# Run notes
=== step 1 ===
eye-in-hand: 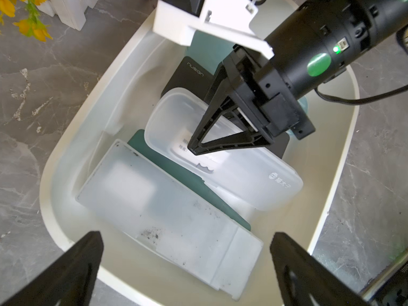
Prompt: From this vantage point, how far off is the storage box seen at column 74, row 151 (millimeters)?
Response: 169mm

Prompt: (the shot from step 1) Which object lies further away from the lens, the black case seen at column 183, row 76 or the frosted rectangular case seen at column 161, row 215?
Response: The black case

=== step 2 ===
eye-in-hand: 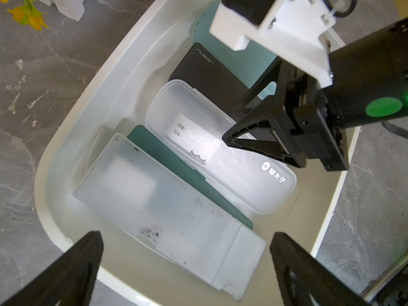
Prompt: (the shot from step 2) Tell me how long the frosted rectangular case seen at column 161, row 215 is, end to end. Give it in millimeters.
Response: 208mm

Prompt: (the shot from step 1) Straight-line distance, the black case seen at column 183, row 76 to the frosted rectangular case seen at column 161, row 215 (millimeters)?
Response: 166mm

